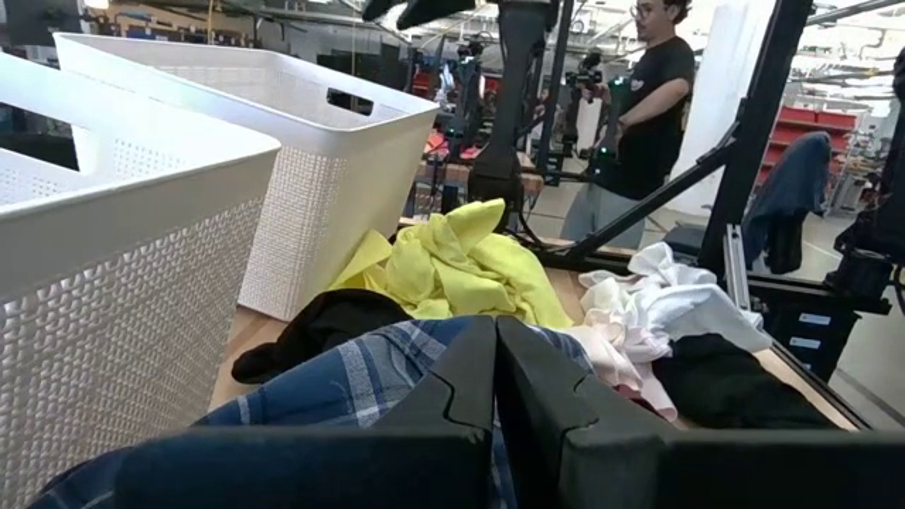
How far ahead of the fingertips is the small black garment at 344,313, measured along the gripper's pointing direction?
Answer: approx. 24.0 centimeters
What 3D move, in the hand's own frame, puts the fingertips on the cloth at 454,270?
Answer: 1.2 centimeters left, 11.8 centimeters down, 34.5 centimeters forward
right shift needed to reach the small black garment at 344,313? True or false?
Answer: false
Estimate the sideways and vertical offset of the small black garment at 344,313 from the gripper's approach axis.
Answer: 10.2 centimeters left, 11.4 centimeters down
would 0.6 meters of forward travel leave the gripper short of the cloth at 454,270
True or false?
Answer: false
